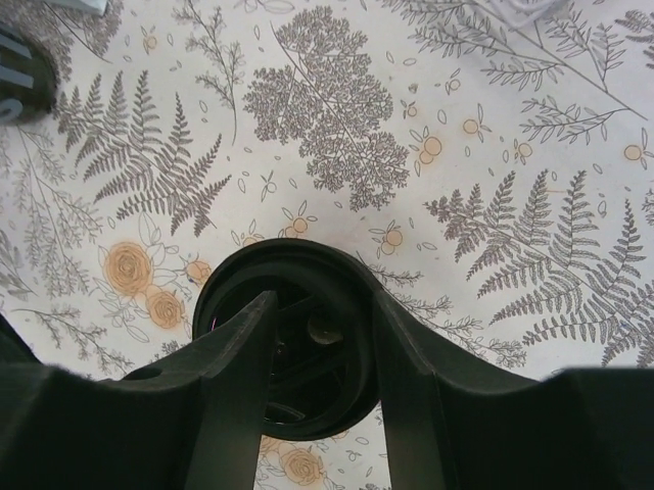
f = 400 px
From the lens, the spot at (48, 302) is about 30.9 cm away.
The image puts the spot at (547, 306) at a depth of 23.6 cm.
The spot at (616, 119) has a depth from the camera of 22.1 cm.
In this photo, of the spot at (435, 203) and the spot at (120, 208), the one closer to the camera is the spot at (435, 203).
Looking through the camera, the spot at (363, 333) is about 14.8 cm away.
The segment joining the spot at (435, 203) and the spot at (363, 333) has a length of 12.5 cm.
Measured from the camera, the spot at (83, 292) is 30.2 cm away.
